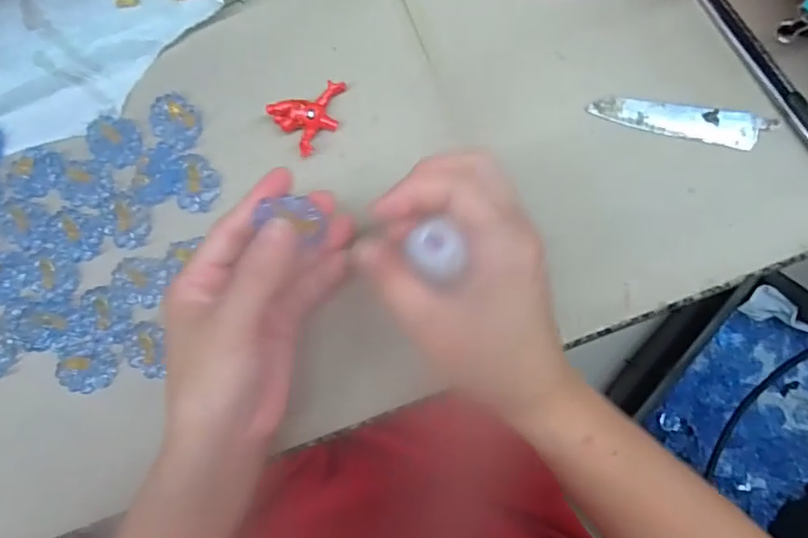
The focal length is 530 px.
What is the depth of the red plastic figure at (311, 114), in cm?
32.7
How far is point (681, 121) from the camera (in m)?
0.311
